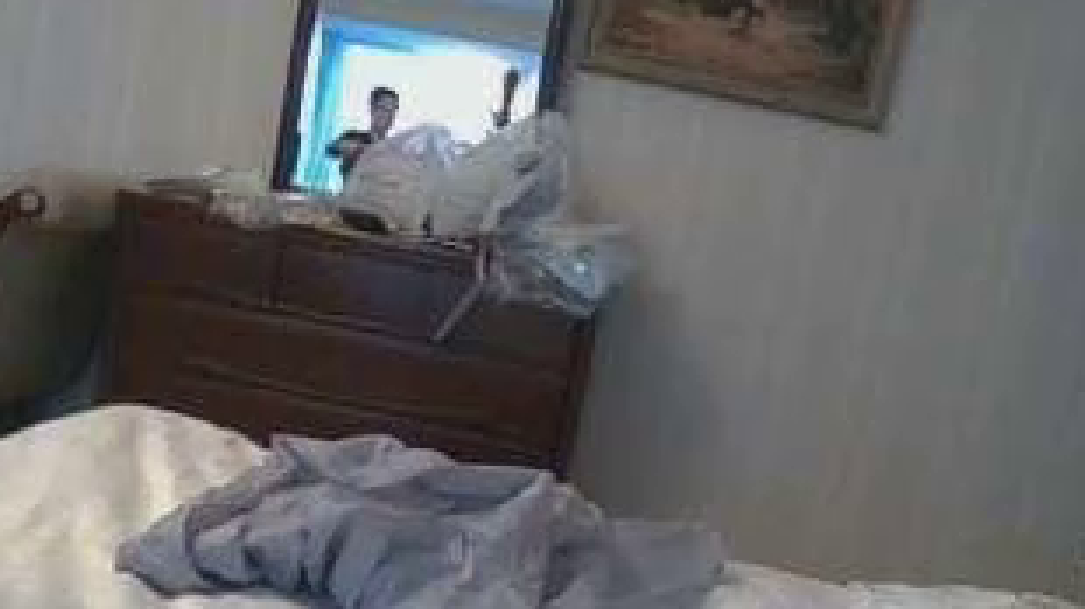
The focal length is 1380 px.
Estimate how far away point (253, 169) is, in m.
3.688
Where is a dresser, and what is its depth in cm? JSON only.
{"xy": [250, 327], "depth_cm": 322.6}
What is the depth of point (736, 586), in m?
1.626
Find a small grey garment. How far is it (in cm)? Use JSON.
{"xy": [498, 561], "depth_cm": 124.4}
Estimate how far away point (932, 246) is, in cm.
359.8
